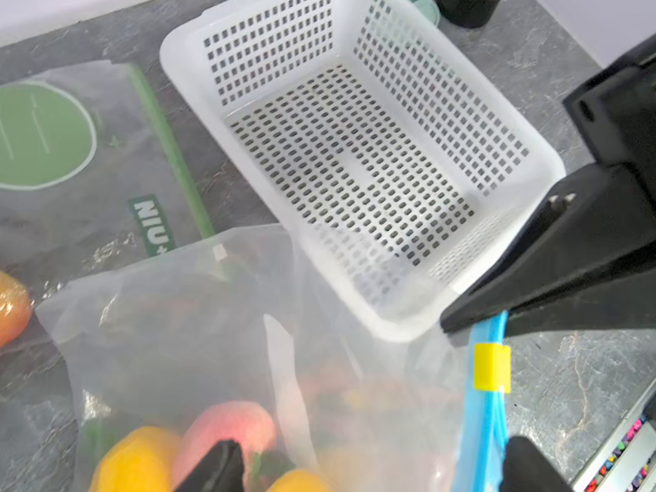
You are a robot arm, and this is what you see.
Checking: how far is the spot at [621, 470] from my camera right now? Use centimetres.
Roughly 41.4 centimetres.
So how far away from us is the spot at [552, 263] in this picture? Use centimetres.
Estimated at 12.6 centimetres.
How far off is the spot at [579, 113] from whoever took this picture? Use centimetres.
Its depth is about 12.7 centimetres.
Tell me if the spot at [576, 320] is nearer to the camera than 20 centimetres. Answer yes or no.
Yes
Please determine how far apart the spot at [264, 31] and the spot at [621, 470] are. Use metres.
Around 0.568 metres.
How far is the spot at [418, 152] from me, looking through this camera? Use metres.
Maybe 0.508 metres.
